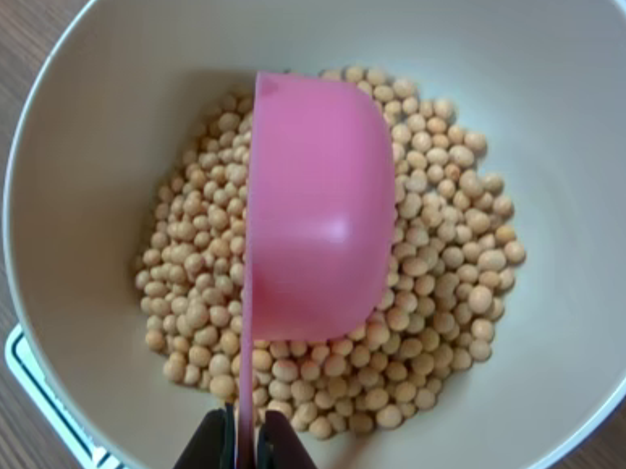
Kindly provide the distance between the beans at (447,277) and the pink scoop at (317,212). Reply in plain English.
That's roughly 2.8 inches.
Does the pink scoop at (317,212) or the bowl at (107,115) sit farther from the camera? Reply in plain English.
I'd go with the bowl.
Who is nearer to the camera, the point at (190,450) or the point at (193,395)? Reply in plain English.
Should be the point at (190,450).
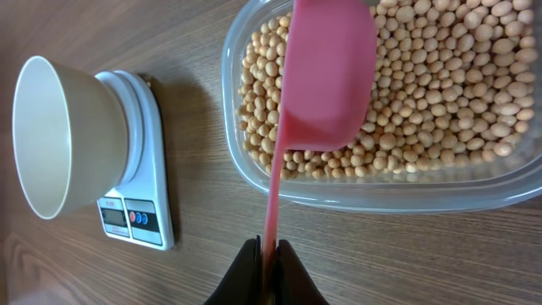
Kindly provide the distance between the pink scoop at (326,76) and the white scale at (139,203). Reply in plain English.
That's roughly 11.8 inches.
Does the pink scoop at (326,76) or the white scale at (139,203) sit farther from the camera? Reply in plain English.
I'd go with the white scale.
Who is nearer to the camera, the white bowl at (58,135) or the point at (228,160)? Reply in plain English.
Should be the point at (228,160).
